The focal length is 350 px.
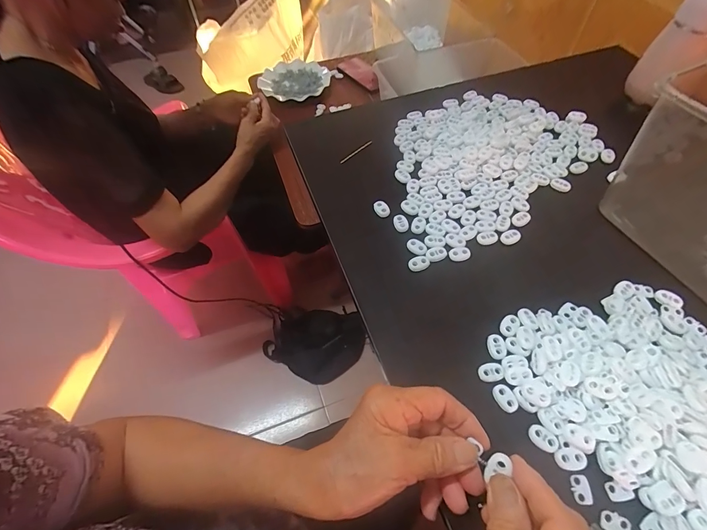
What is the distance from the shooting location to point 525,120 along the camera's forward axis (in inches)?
18.75

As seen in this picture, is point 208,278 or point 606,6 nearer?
point 606,6

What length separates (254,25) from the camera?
4.291 feet

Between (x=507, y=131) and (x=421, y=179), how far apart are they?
0.15 meters

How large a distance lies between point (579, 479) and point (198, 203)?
0.70 m

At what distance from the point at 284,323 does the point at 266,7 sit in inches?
43.80

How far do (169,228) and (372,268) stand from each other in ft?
1.59

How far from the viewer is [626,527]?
9.53 inches

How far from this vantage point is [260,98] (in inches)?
30.15

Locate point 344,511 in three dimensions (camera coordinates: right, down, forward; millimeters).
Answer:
(-5, 149, 209)

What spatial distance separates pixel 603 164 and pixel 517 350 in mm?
296

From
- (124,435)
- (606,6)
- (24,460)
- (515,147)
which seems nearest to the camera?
(24,460)

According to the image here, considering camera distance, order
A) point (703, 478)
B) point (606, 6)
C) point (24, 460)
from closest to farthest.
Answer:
point (24, 460) < point (703, 478) < point (606, 6)

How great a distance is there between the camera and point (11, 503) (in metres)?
0.20

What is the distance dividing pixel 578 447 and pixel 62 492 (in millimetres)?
366

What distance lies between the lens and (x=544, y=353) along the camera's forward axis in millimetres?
300

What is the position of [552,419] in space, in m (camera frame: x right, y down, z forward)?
(0.160, 0.124, 0.277)

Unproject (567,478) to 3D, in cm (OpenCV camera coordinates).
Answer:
(16.2, 16.1, 26.0)

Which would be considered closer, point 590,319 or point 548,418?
point 548,418

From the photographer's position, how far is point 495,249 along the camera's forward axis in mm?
376

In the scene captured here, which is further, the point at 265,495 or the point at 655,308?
the point at 655,308

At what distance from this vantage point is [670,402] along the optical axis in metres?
0.27

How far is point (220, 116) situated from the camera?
82.4 centimetres
